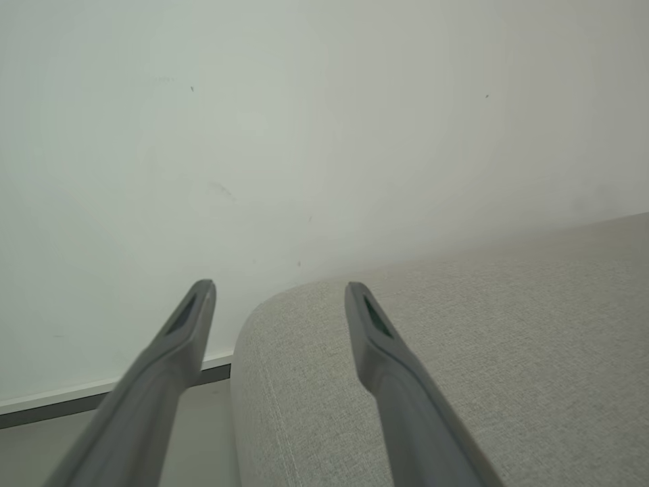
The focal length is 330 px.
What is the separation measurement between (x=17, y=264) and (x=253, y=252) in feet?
1.329

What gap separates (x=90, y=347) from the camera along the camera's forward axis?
57.6 cm

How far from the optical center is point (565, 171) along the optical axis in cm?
81.7

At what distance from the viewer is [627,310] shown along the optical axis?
0.314 m

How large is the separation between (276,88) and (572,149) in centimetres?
67.8

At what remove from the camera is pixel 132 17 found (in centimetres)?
44.4

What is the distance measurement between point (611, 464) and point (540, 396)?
5.3 centimetres

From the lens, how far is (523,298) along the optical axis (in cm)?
34.4

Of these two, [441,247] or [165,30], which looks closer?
[165,30]

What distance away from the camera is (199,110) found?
20.26 inches

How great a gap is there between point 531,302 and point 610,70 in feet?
2.311

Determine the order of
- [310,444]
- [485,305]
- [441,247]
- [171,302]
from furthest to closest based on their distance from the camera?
1. [441,247]
2. [171,302]
3. [485,305]
4. [310,444]

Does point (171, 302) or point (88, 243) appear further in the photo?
point (171, 302)

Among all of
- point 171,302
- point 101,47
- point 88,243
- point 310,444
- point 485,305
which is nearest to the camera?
point 310,444

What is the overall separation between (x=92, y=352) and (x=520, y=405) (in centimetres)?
70.0

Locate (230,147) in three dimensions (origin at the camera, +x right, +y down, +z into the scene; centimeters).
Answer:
(-15.9, -16.2, 55.0)

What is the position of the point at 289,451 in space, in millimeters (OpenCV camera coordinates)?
(-27, 158, 235)

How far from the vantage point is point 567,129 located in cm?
77.0

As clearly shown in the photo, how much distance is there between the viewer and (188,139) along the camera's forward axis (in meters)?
0.523

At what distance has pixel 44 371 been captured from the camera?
560 millimetres

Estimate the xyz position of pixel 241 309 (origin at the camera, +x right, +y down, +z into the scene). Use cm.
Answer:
(-17.5, 13.9, 66.5)

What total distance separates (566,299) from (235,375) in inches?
13.96

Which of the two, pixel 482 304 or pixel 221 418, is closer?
pixel 482 304
